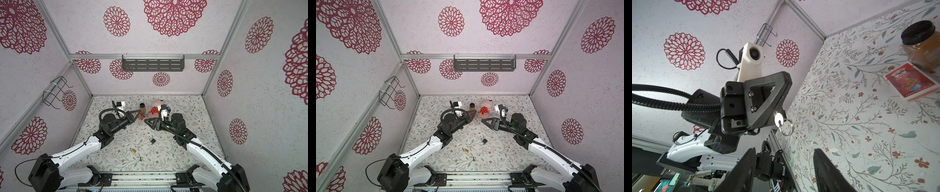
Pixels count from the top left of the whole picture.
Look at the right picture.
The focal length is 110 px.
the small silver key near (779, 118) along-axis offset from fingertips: 56 millimeters
